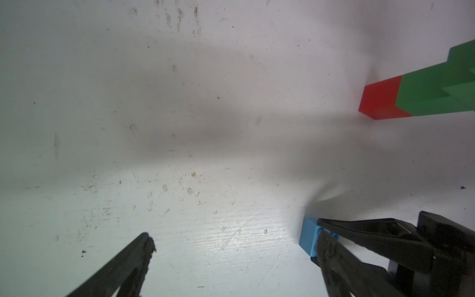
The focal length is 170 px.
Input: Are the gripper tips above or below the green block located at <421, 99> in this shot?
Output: In the shot, the gripper tips are below the green block located at <421, 99>.
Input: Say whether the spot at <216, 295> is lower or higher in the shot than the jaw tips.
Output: In the shot, the spot at <216, 295> appears lower than the jaw tips.
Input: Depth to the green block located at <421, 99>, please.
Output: 15.1 centimetres.
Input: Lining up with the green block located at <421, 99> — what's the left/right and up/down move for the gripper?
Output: You'd go 16.9 centimetres to the right and 5.5 centimetres up.
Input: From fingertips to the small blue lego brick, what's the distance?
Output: The small blue lego brick is 12.5 centimetres away.
